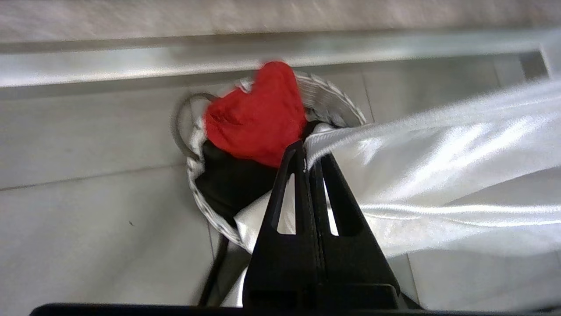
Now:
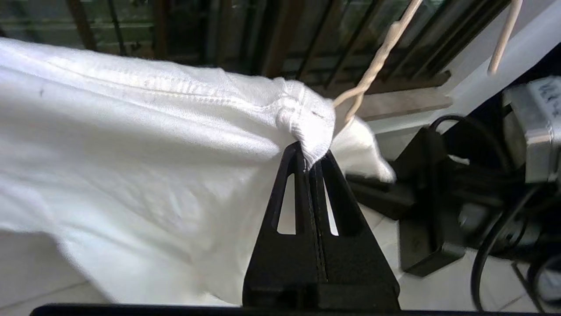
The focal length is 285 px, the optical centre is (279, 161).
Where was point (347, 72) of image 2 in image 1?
out of view
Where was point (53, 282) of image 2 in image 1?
[110, 165]
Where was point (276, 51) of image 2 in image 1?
out of view
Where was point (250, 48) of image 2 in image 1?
out of view
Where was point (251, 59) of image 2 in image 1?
out of view
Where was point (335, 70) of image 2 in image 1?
out of view
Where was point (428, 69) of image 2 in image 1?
out of view
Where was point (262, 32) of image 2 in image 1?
out of view
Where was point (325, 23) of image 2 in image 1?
out of view
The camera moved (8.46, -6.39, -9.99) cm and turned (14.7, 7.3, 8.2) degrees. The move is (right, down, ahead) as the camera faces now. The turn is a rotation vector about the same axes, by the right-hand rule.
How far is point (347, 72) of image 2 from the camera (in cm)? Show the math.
In image 1: out of view, so can't triangulate
Estimated depth ~ 98.5 cm
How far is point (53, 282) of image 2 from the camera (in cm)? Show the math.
In image 1: (110, 165)
Lens distortion: small
Corrected for the turn = (110, 165) rotated by (-14.7, -7.3, -8.2) degrees = (54, 275)
Shift in y = 275 - 282 = -7 px, too small to triangulate
Estimated depth ~ 80.7 cm
